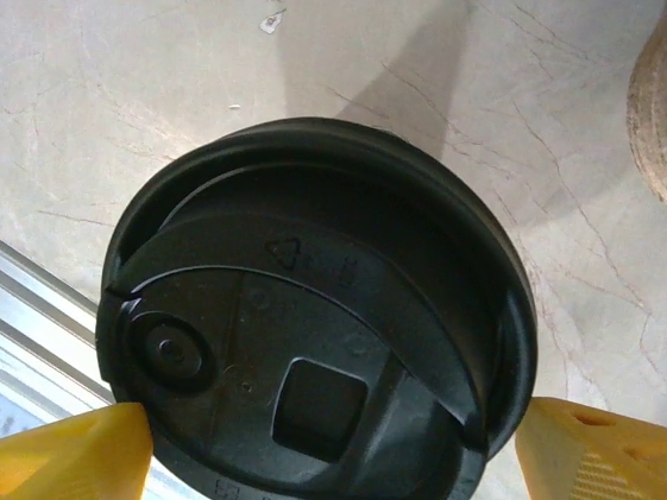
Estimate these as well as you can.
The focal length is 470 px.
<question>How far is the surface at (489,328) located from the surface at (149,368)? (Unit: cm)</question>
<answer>Roughly 6.3 cm.</answer>
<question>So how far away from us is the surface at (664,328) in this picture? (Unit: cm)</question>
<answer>Roughly 19.5 cm.</answer>
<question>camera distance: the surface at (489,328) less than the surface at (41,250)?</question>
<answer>Yep.</answer>
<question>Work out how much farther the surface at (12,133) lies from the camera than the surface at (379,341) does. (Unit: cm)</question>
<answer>Roughly 13.7 cm.</answer>
